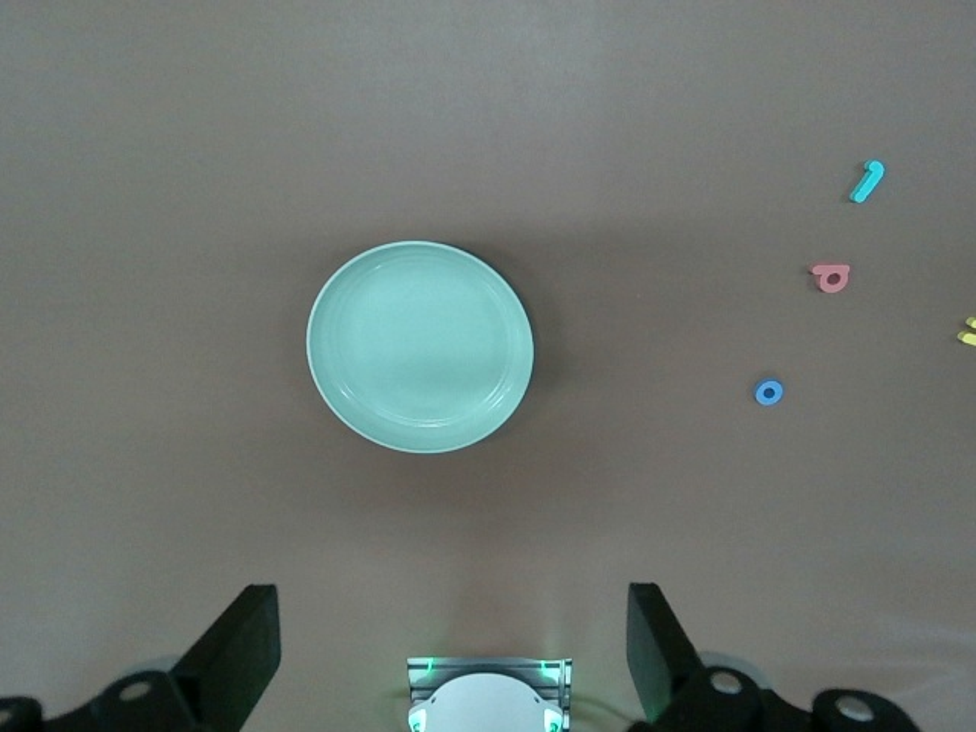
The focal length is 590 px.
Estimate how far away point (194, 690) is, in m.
0.112
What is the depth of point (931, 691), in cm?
71.0
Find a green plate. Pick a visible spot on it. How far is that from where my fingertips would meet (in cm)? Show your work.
Where the fingertips would meet: pixel (455, 596), depth: about 16.4 cm
Green plate: pixel (418, 343), depth: about 53.8 cm
Ahead = object depth - fingertip depth = 53.8 - 16.4 = 37.4 cm
Right of the fingertips: about -5.7 cm
Down from the fingertips: about -8.8 cm
Straight-line distance = sqrt(ahead^2 + right^2 + down^2) = sqrt(37.4^2 + (-5.7)^2 + (-8.8)^2) = 38.8 cm
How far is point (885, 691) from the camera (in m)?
0.711
